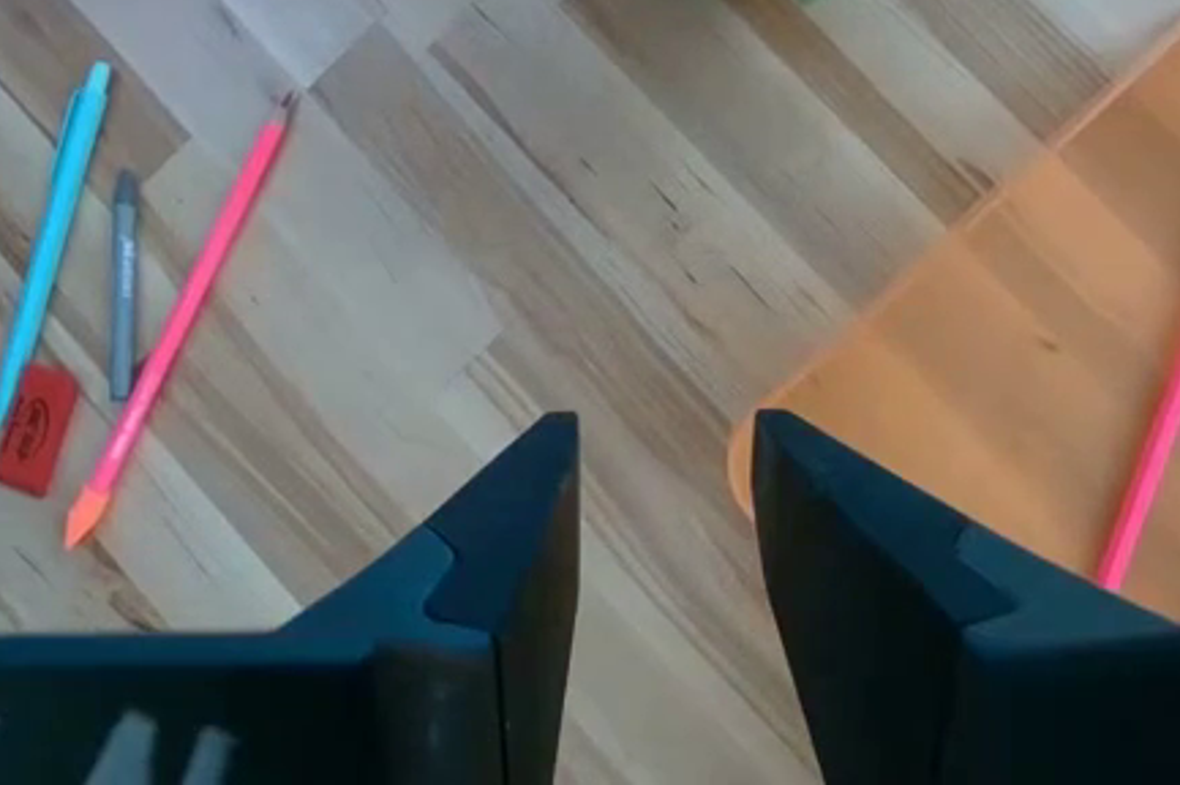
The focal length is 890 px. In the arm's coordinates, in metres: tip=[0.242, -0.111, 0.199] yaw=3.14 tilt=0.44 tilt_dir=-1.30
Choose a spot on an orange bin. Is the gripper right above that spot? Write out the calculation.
Orange bin: pixel (1012, 295)
Where the gripper would land: (696, 385)
Error right in the picture ~ 0.110 m
Error up in the picture ~ 0.031 m
Picture right, in the arm's axes = (cos(yaw), sin(yaw)) = (cos(3.14), sin(3.14)) = (-1.000, 0.002)
Picture up, in the arm's axes = (-sin(yaw), cos(yaw)) = (-0.002, -1.000)
Move = error right * picture right + error up * picture up = 0.110 * (-1.000, 0.002) + 0.031 * (-0.002, -1.000) = (-0.110, -0.031) m
New position = tip + move = (0.242, -0.111) + (-0.110, -0.031) = (0.132, -0.142) m
Length of the move = sqrt((-0.110)**2 + (-0.031)**2) = 0.114 m
Lined up (within 0.02 m)? 0.114 >= 0.02, so no
